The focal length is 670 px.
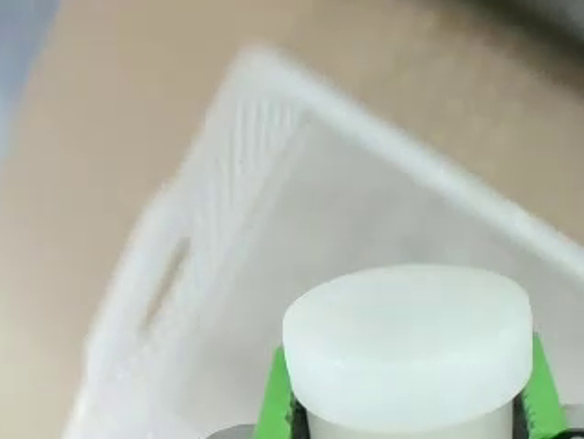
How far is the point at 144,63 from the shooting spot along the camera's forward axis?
317 millimetres

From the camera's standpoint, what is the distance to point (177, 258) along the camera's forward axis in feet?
0.88

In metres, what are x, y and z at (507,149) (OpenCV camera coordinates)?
(0.093, -0.030, 0.275)

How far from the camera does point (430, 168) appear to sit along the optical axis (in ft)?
0.71

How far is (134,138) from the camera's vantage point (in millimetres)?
325

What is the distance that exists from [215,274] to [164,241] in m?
0.07

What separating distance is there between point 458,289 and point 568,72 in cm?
17.0

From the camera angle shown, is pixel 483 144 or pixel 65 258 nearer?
pixel 483 144

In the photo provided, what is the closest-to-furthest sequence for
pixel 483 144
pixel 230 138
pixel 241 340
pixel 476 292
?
pixel 476 292
pixel 230 138
pixel 483 144
pixel 241 340

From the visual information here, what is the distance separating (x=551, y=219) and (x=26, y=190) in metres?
0.27

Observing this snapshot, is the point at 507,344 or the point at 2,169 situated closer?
the point at 507,344

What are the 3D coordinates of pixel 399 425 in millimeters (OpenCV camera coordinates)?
(19, 37, 114)

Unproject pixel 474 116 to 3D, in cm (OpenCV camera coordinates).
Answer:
(7.8, -4.4, 27.7)

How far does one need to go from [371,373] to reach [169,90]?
23.2 cm

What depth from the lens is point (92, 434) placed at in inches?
10.93

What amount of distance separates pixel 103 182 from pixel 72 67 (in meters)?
0.06

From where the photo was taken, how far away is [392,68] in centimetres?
28.4

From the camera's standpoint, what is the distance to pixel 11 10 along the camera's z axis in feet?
4.23

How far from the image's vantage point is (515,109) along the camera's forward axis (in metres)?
0.27

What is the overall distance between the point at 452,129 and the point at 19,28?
49.49 inches

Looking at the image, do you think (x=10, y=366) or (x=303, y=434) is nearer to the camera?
(x=303, y=434)

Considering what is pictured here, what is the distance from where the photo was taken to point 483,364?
0.11 m

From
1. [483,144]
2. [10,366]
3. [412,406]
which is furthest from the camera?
[10,366]
